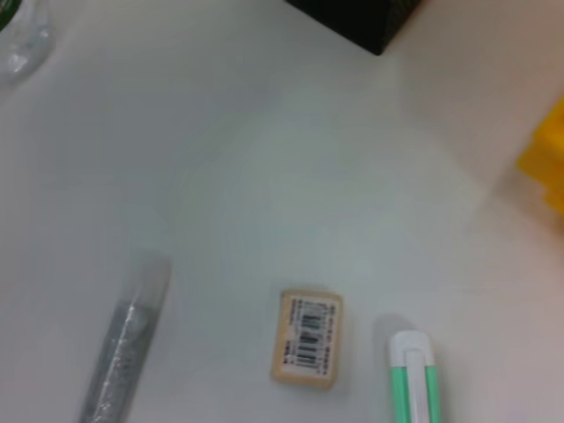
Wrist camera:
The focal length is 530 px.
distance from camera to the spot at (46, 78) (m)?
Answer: About 0.239 meters
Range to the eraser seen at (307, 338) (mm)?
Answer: About 191 millimeters
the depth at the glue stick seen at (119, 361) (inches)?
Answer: About 7.8 inches
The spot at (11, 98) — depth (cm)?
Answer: About 23.7 centimeters
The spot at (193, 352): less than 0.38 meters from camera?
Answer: Yes
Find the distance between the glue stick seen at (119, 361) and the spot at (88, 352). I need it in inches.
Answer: About 0.6 inches
